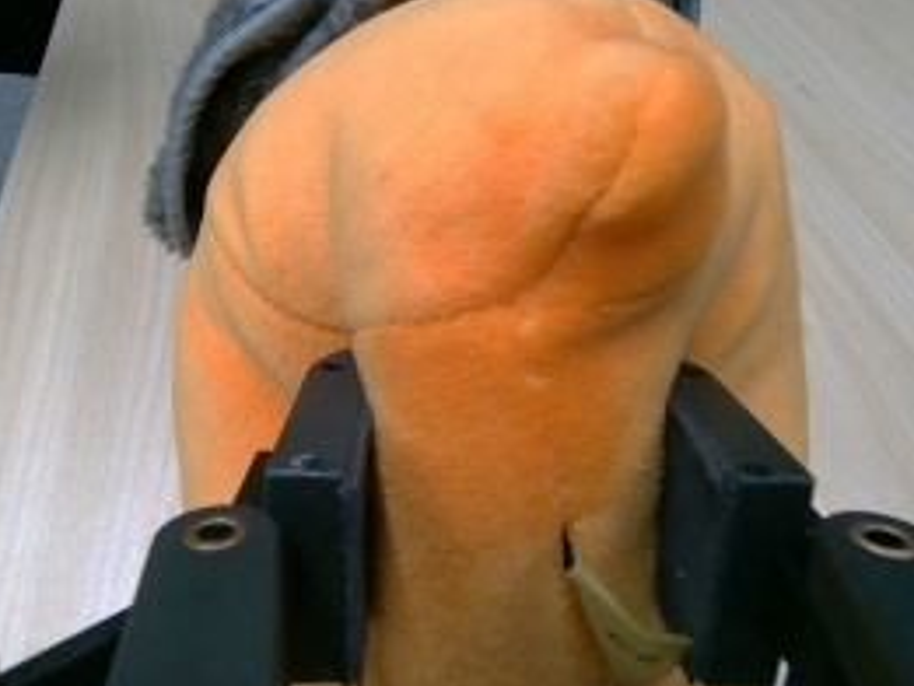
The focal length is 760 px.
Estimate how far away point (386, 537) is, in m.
0.09
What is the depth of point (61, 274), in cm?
23.9
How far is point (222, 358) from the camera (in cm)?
10.6
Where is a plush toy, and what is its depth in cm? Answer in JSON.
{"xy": [509, 285], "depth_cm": 8.1}
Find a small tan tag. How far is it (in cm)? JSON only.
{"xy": [621, 621], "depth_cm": 8.1}
